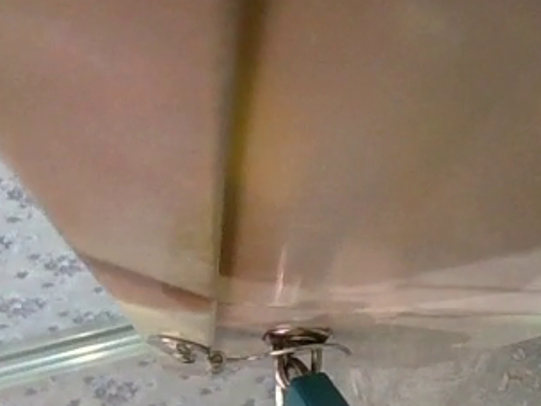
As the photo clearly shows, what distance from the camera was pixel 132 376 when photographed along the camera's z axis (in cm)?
85.0

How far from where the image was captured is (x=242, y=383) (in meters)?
0.839

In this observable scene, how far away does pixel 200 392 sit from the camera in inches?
32.85

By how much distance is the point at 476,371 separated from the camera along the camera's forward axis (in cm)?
30.8

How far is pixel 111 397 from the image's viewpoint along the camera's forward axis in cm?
83.4
